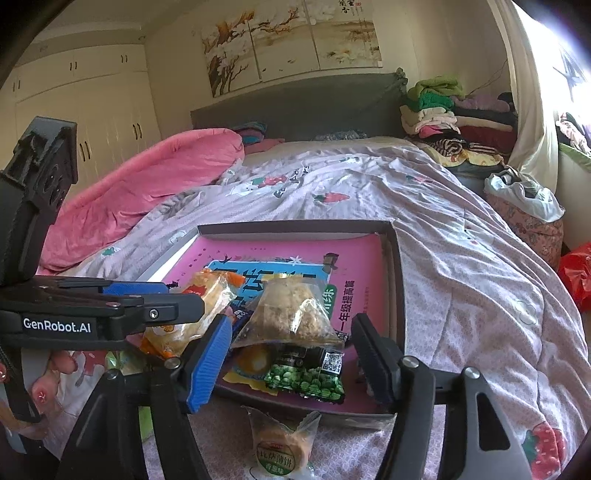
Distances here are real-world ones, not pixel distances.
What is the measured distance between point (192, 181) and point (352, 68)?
1.844 m

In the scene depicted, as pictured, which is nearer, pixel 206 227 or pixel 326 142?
pixel 206 227

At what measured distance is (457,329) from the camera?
149 millimetres

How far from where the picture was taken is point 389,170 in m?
0.563

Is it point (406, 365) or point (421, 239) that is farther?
point (421, 239)

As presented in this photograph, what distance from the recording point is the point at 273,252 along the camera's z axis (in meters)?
0.298

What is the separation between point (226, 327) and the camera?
10.5cm

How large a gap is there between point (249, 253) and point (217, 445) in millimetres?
240

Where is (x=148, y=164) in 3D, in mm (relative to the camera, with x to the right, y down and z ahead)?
(-579, -374, 715)

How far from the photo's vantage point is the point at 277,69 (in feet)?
5.393

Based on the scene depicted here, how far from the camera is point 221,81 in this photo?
5.913 ft

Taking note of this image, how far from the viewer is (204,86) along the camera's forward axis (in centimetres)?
185.5

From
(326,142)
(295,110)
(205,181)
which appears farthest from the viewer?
(295,110)

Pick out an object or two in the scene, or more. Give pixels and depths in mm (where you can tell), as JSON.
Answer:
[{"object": "green pea pack", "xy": [306, 380], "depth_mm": 125}, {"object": "clear pack", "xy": [282, 446]}, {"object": "box", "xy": [397, 266], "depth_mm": 197}, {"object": "cake bag", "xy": [291, 310], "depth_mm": 152}]

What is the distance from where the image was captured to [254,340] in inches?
5.78

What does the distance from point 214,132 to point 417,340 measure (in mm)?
1140

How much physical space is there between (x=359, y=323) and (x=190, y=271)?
0.864ft

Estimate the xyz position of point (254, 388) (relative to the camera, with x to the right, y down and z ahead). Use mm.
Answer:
(-26, 87, 132)
